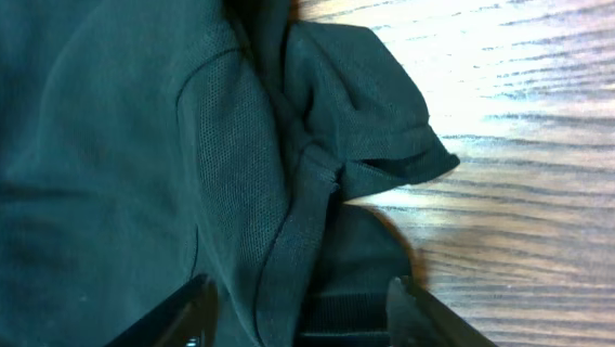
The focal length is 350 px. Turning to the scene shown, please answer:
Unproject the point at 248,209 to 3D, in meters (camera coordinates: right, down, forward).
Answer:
(-0.020, 0.012, 0.118)

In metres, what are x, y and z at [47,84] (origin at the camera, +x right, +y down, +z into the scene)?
(-0.132, -0.045, 0.173)

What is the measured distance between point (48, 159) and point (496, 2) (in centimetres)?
21.8

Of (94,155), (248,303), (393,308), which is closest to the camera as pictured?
(393,308)

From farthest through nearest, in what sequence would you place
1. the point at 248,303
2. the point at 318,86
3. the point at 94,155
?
1. the point at 94,155
2. the point at 318,86
3. the point at 248,303

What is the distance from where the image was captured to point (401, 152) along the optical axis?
13.3 centimetres

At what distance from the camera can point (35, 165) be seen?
175 mm

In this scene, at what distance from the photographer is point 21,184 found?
0.580 ft

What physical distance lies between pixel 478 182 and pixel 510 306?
49 millimetres

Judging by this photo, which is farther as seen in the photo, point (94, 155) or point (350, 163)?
point (94, 155)

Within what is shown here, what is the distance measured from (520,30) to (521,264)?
89 millimetres

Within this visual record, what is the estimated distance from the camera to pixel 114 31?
0.158 m

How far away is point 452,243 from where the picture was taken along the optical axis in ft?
0.471

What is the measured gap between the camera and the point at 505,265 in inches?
5.42

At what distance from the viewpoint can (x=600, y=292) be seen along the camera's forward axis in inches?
5.04

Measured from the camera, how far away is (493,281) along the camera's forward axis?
13.9 centimetres

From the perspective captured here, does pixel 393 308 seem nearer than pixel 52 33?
Yes

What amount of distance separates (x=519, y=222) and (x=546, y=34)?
72mm

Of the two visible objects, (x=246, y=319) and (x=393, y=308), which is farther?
(x=246, y=319)

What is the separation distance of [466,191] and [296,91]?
0.079 meters

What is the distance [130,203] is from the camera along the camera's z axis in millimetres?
175

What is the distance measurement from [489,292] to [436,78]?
88 mm

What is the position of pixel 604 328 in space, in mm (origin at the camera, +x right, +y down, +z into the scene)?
(106, 55, 128)
